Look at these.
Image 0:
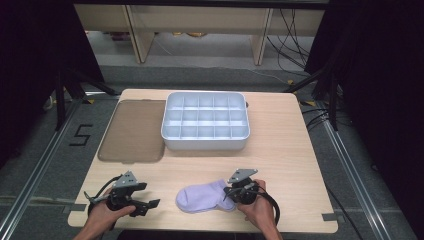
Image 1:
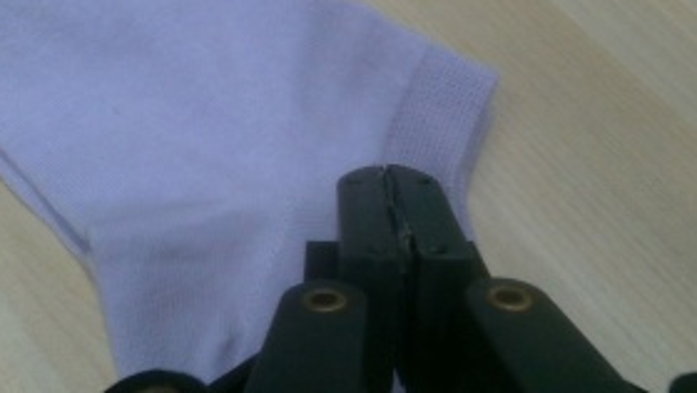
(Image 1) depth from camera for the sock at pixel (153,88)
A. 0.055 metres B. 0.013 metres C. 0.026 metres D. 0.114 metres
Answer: D
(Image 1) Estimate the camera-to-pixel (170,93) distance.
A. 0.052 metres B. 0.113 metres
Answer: B
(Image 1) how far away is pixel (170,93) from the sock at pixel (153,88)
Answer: 0.004 metres
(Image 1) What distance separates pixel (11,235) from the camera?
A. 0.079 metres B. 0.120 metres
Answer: B
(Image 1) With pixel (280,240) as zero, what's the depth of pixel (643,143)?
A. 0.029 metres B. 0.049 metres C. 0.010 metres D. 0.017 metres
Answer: A
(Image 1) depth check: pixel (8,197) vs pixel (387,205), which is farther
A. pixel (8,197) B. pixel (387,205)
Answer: A
